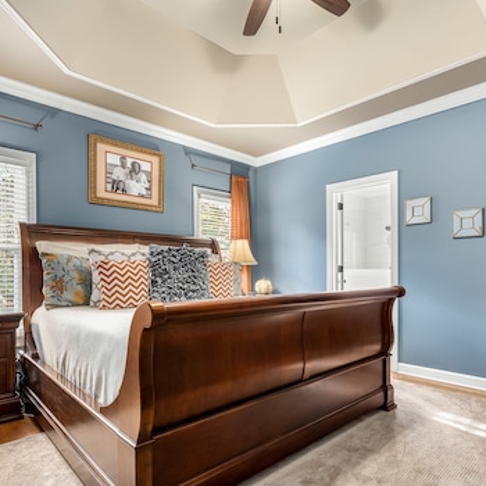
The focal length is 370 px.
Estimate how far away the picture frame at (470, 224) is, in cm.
338.3
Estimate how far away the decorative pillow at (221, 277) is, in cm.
351.2
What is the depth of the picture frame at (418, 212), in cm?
370.2
